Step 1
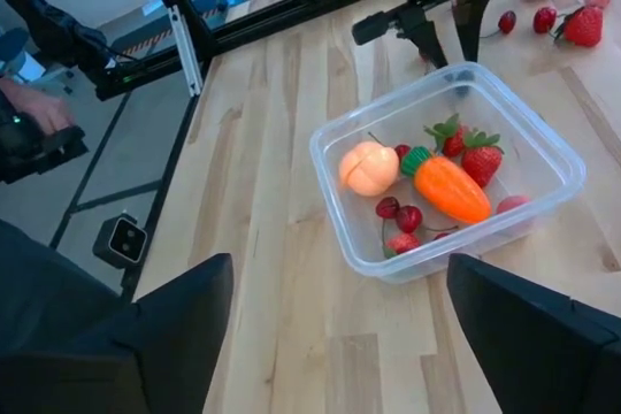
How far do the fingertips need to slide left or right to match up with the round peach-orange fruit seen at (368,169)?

3.6 centimetres right

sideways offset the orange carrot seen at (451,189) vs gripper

9.7 centimetres right

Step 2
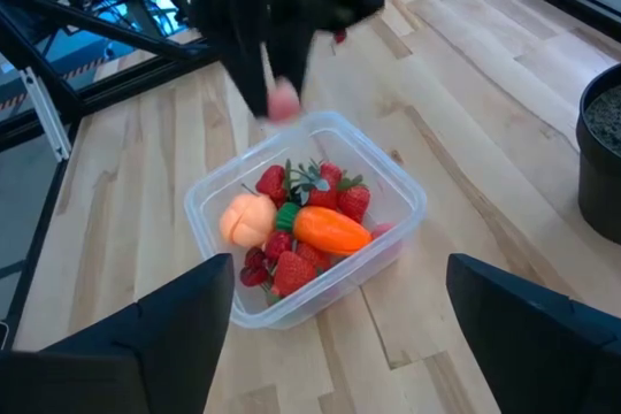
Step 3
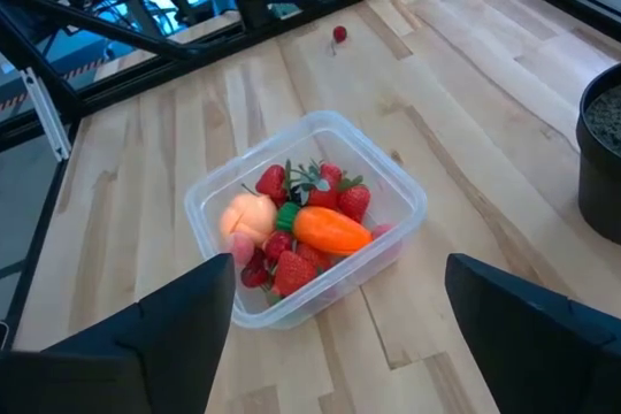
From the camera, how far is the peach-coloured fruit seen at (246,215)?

34.2 centimetres

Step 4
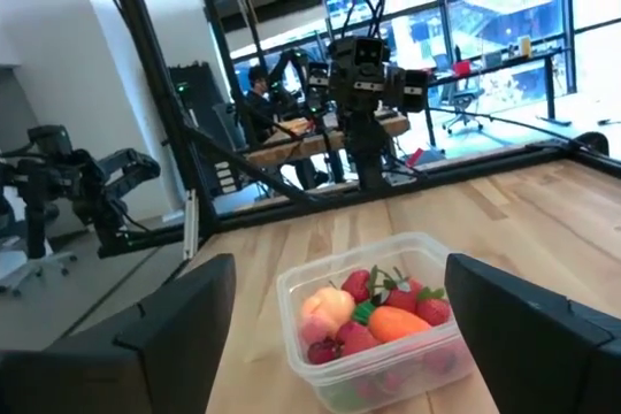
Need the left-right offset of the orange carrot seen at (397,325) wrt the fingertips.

5.9 centimetres right

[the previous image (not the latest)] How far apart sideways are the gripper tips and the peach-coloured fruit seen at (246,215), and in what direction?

7.5 centimetres left

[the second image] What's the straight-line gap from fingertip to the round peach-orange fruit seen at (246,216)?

24.4 centimetres

